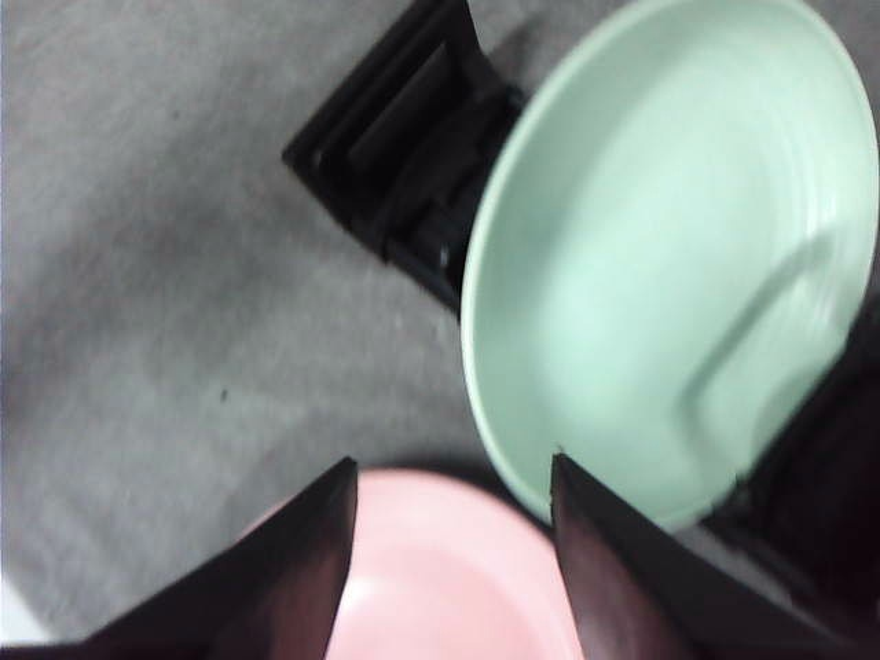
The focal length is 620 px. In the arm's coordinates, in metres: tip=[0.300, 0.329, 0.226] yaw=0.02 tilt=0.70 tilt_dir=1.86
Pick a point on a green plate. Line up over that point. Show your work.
Green plate: at (674, 263)
Where the gripper would land: (510, 494)
Gap right in the image ≈ 0.065 m
Gap up in the image ≈ 0.093 m
Image right, in the arm's axes = (cos(yaw), sin(yaw)) = (cos(0.02), sin(0.02)) = (1.000, 0.020)
Image up, in the arm's axes = (-sin(yaw), cos(yaw)) = (-0.020, 1.000)
Move = gap right × image right + gap up × image up = 0.065 × (1.000, 0.020) + 0.093 × (-0.020, 1.000) = (0.063, 0.094) m
New position = tip + move = (0.300, 0.329) + (0.063, 0.094) = (0.363, 0.423) m
Length of the move = √(0.063² + 0.094²) = 0.113 m
Lined up to begin with (within 0.02 m)? 0.113 ≥ 0.02, so no
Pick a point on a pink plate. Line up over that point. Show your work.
Pink plate: at (440, 579)
Where the gripper would land: (510, 494)
Gap right in the image ≈ -0.046 m
Gap up in the image ≈ -0.036 m
Image right, in the arm's axes = (cos(yaw), sin(yaw)) = (cos(0.02), sin(0.02)) = (1.000, 0.020)
Image up, in the arm's axes = (-sin(yaw), cos(yaw)) = (-0.020, 1.000)
Move = gap right × image right + gap up × image up = -0.046 × (1.000, 0.020) + (-0.036) × (-0.020, 1.000) = (-0.045, -0.037) m
New position = tip + move = (0.300, 0.329) + (-0.045, -0.037) = (0.255, 0.292) m
Length of the move = √((-0.045)² + (-0.037)²) = 0.058 m
Lined up to begin with (within 0.02 m)? 0.058 ≥ 0.02, so no
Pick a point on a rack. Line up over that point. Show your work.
Rack: at (400, 165)
Where the gripper would land: (510, 494)
Gap right in the image ≈ -0.061 m
Gap up in the image ≈ 0.166 m
Image right, in the arm's axes = (cos(yaw), sin(yaw)) = (cos(0.02), sin(0.02)) = (1.000, 0.020)
Image up, in the arm's axes = (-sin(yaw), cos(yaw)) = (-0.020, 1.000)
Move = gap right × image right + gap up × image up = -0.061 × (1.000, 0.020) + 0.166 × (-0.020, 1.000) = (-0.064, 0.165) m
New position = tip + move = (0.300, 0.329) + (-0.064, 0.165) = (0.236, 0.494) m
Length of the move = √((-0.064)² + 0.165²) = 0.177 m
Lined up to begin with (within 0.02 m)? 0.177 ≥ 0.02, so no
